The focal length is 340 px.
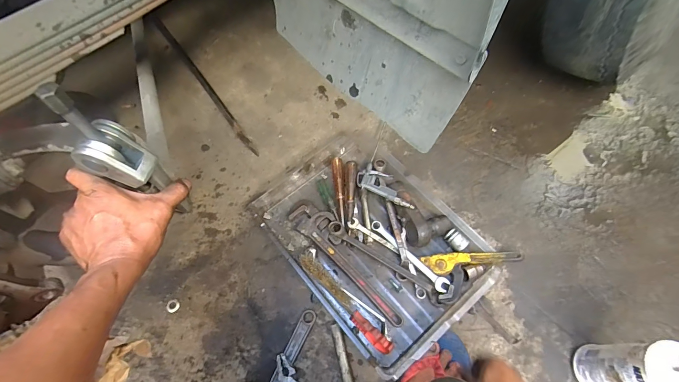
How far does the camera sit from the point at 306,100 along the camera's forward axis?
0.90m

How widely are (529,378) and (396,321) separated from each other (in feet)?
0.84

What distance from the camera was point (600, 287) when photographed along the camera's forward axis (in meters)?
0.68

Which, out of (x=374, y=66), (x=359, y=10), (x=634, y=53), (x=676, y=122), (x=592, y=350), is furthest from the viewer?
(x=676, y=122)

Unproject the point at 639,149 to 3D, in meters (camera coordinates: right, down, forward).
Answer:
(0.719, -0.099, 0.804)

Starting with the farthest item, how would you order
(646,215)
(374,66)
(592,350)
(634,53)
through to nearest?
(646,215) > (634,53) > (592,350) > (374,66)

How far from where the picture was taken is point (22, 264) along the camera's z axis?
353mm

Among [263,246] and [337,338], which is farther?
[263,246]

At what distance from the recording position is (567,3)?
0.61 metres

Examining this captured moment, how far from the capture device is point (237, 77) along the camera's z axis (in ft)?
3.07

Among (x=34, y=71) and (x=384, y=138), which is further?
(x=384, y=138)

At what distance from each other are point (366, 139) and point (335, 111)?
0.407 feet

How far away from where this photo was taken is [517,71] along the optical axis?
0.91 m

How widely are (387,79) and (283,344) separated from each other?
514 millimetres

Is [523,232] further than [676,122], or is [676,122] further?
[676,122]

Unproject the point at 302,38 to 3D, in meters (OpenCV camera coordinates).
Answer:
(-0.057, -0.235, 0.517)

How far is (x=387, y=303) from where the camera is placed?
0.67 metres

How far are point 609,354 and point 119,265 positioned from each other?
0.70 meters

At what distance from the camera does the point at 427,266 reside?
0.68 metres

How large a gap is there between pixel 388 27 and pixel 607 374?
62.0 centimetres

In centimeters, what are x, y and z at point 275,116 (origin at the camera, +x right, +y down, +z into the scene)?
(-16.7, -19.5, 88.0)

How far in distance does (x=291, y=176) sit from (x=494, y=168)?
48.1cm

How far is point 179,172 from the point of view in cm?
79.7
